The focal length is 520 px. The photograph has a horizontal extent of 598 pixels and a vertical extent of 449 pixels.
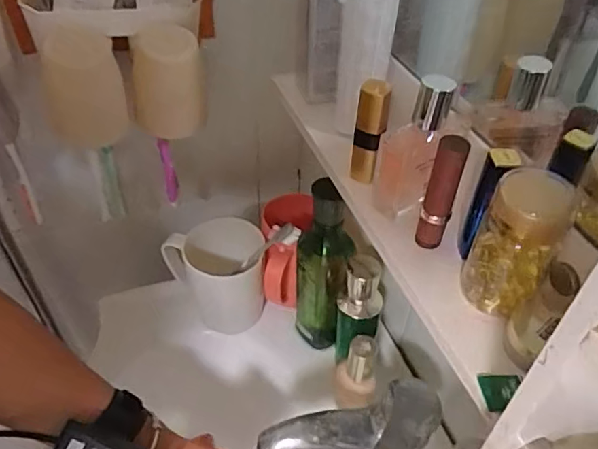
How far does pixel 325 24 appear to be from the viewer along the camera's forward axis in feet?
1.48

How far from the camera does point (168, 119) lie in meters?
0.54

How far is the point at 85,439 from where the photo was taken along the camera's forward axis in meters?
0.41

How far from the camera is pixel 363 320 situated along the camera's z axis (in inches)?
20.19

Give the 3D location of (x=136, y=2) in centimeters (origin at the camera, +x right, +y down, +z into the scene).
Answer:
(-15.3, -20.8, 49.0)

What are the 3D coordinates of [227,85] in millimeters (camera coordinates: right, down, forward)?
(-97, -189, 711)

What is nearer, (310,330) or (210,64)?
(310,330)

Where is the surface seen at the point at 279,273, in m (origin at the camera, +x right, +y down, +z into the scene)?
(-0.022, 0.055, 0.583)

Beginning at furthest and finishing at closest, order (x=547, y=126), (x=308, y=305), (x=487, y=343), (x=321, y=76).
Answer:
(x=308, y=305) → (x=321, y=76) → (x=547, y=126) → (x=487, y=343)

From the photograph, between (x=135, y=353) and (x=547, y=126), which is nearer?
(x=547, y=126)

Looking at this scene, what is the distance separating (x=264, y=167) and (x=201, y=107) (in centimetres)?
28.5

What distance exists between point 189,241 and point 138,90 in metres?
0.17

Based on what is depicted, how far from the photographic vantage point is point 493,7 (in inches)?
23.10

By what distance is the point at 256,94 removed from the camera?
708 mm

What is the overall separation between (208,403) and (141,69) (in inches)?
14.88

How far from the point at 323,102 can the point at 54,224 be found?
1.510ft

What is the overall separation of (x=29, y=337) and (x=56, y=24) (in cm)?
28.0

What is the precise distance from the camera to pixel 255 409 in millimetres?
603

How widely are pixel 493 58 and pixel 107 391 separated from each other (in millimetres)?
583

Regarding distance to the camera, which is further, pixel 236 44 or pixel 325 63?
pixel 236 44

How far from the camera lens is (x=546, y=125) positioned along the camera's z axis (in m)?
0.38

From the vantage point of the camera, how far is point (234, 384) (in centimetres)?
61.4

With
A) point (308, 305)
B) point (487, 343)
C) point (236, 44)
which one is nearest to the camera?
point (487, 343)
